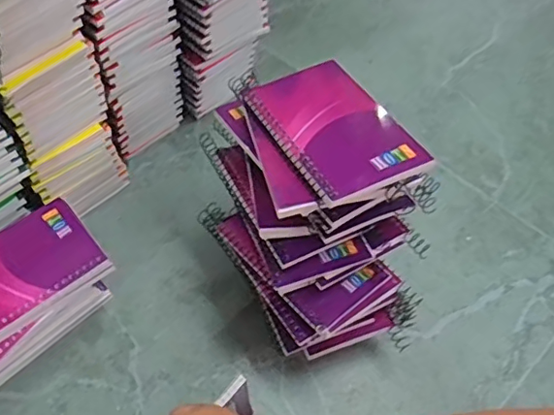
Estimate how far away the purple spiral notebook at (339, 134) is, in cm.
38.3
